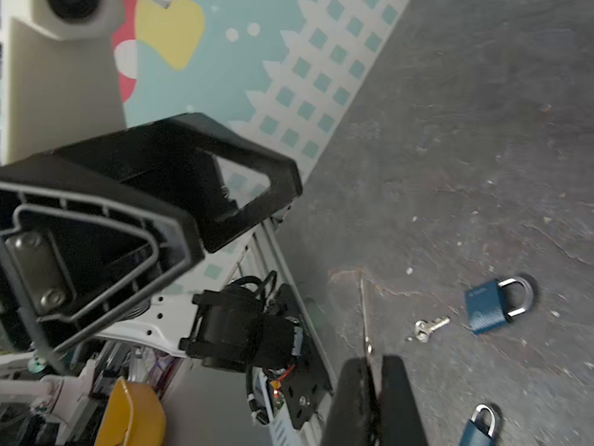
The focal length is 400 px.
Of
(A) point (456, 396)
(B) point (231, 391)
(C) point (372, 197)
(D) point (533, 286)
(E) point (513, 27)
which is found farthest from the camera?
(B) point (231, 391)

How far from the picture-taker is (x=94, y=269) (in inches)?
6.90

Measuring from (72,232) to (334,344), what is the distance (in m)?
0.408

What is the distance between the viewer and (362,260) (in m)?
0.534

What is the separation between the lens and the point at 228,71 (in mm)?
711

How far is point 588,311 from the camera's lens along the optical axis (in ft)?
0.916

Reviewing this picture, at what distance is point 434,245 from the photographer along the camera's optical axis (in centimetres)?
43.1

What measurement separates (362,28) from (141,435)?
30.81 inches

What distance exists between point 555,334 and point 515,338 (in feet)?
0.115

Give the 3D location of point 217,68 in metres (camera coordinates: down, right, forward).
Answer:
(-0.253, -0.133, 0.705)

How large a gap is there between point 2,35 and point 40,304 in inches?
3.73

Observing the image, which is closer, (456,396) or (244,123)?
(456,396)

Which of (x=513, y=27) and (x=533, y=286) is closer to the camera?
(x=533, y=286)

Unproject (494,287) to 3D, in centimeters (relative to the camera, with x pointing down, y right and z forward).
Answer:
(5.4, 17.6, 33.9)

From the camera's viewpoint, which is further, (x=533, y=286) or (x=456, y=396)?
(x=456, y=396)

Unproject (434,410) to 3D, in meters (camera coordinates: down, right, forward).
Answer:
(0.159, 0.129, 0.375)

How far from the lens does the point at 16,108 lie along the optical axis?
17.6 cm

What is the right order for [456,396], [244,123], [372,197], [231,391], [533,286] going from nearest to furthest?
1. [533,286]
2. [456,396]
3. [372,197]
4. [231,391]
5. [244,123]

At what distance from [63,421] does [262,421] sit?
0.977 meters

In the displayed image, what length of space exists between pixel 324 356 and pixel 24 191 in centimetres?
44.2

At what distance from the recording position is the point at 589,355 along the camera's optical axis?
272 mm

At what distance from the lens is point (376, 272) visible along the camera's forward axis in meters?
0.502

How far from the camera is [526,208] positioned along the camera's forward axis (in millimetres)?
345
